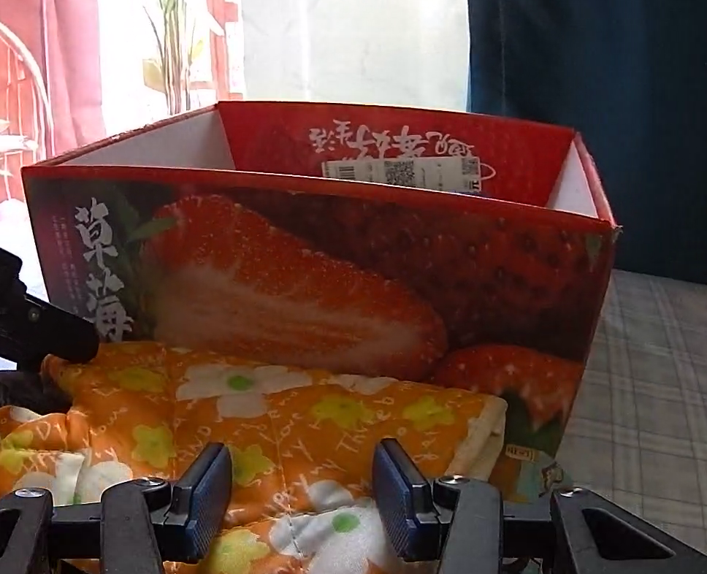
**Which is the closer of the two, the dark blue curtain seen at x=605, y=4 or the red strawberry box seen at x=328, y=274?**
Measured from the camera, the closer of the dark blue curtain seen at x=605, y=4 and the red strawberry box seen at x=328, y=274 is the red strawberry box.

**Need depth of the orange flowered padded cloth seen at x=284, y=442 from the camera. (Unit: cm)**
The distance from the camera to the orange flowered padded cloth seen at x=284, y=442 is 15.0 centimeters.

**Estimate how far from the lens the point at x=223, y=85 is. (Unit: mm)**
From where the picture was taken, the point at x=223, y=85 is about 1006 millimeters away.

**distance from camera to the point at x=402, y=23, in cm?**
The point at x=402, y=23 lies at roughly 187.4 centimeters from the camera.

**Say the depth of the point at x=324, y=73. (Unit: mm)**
The depth of the point at x=324, y=73 is 1966 millimeters.

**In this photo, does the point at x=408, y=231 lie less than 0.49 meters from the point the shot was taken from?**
yes

